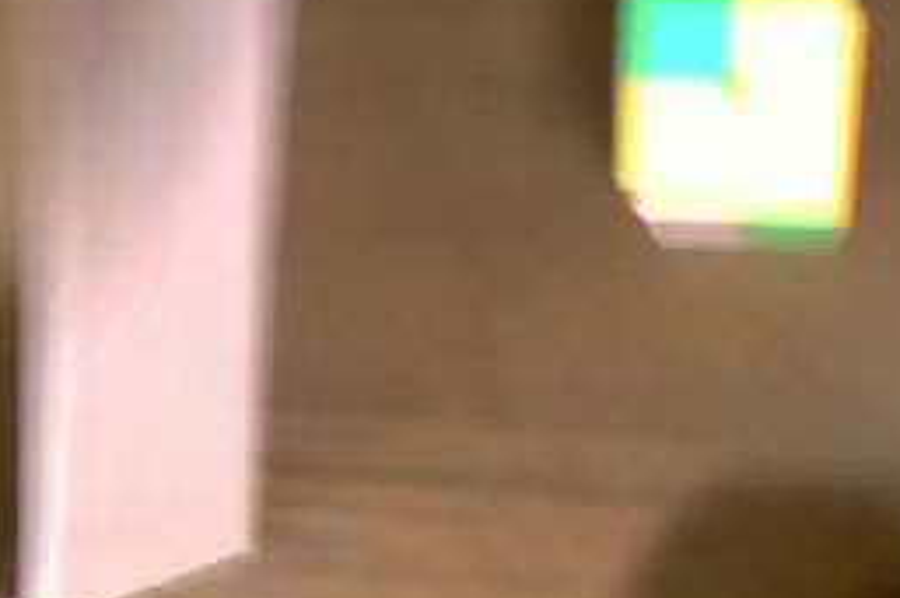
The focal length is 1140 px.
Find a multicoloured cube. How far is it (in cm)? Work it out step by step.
Location: (737, 33)
Edge pixels: (621, 106), (859, 106)
Apparent span = 859 − 621 = 238 px
True span ≈ 5.5 cm
Depth = focal length × true span ÷ apparent span = 1140 × 5.5 ÷ 238 = 26.3 cm
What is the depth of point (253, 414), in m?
0.330
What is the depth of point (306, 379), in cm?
33.1
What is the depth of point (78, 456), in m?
0.234
